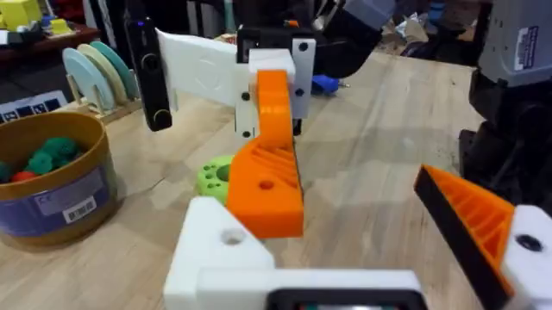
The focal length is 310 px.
the bright-green disc at <211, 176> camera distance = 41.5 centimeters
line length the bright-green disc at <211, 176> to point <395, 102> = 42.7 centimeters
estimated depth of point <395, 102> = 64.6 centimeters
further back: point <467, 211> or the holder at <104, 113> = The holder at <104, 113>
the holder at <104, 113> to point <440, 134> straight line = 59.0 centimeters
point <377, 251> camera distance = 34.6 centimeters
point <440, 134> camera depth = 54.5 centimeters
farthest of point <402, 232> and point <124, 101> = Point <124, 101>
